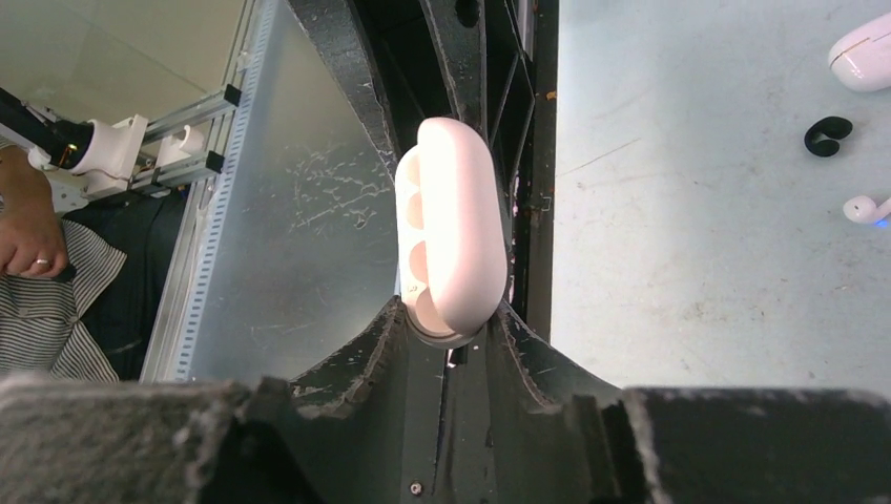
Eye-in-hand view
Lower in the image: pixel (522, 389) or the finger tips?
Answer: pixel (522, 389)
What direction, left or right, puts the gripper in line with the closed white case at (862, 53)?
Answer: right
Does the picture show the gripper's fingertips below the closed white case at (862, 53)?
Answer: yes
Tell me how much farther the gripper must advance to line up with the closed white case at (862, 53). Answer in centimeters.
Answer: roughly 20.3cm
